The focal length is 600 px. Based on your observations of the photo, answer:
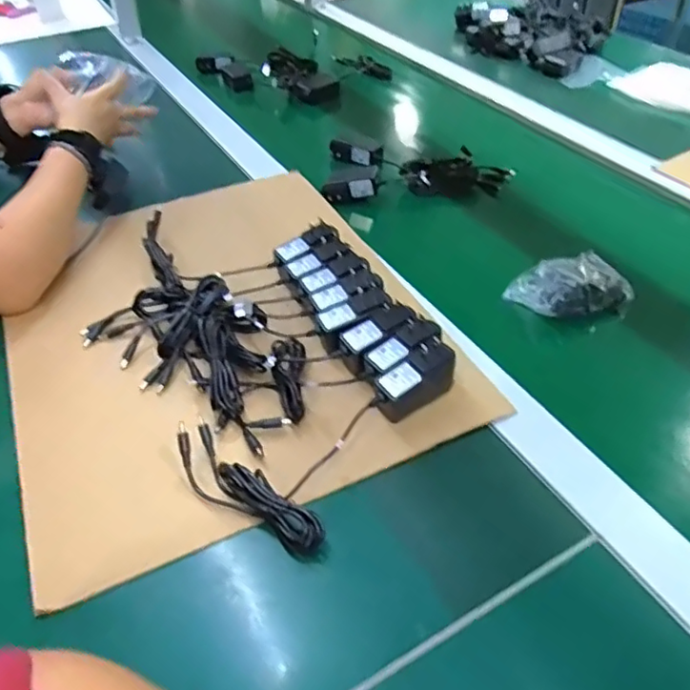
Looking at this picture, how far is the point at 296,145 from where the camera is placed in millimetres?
1138

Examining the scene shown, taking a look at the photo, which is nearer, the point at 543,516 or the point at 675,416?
the point at 543,516

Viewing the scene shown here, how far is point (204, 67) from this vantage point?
1.140 metres

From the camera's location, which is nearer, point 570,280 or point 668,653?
point 668,653

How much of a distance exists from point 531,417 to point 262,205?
456 mm

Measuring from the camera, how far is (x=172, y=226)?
0.718 metres

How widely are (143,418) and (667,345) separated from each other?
1109 millimetres

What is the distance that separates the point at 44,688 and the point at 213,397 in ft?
0.830

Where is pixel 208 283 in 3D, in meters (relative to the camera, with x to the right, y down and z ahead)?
(-0.135, -0.061, 0.594)

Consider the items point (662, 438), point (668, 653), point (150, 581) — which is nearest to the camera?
point (150, 581)

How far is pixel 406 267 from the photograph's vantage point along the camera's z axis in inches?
33.32

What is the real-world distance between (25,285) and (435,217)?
0.521 metres

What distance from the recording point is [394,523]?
17.60 inches

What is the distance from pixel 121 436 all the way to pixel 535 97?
982mm

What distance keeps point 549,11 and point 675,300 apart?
651 millimetres

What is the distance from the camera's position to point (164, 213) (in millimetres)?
708

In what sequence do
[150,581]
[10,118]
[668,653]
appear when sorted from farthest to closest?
[10,118]
[668,653]
[150,581]

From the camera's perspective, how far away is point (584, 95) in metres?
1.067

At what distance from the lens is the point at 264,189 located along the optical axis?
79.8 cm

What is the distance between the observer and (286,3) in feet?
6.560

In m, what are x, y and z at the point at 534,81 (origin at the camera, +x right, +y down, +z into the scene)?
(0.348, -0.485, 1.107)

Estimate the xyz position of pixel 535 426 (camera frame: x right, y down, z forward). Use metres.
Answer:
(0.159, 0.068, 0.504)

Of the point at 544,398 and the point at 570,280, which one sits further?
the point at 544,398
